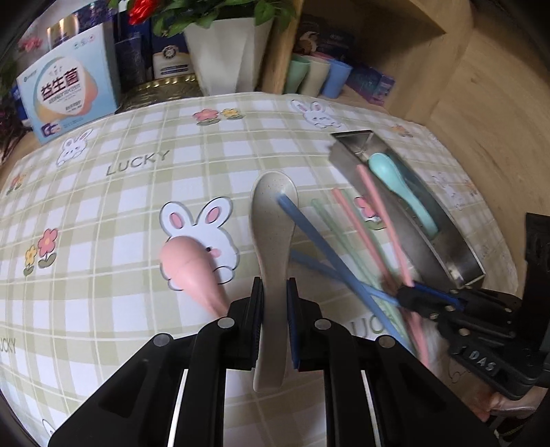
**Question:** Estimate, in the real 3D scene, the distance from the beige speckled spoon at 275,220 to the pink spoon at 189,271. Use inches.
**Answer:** 3.1 in.

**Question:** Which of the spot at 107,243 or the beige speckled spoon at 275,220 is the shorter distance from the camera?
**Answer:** The beige speckled spoon at 275,220.

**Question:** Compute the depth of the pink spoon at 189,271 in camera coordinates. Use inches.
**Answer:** 6.1 in.

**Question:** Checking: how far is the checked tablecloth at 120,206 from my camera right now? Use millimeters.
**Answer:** 188 mm.

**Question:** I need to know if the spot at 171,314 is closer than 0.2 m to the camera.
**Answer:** Yes.

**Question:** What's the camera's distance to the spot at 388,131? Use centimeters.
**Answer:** 39.4 cm.

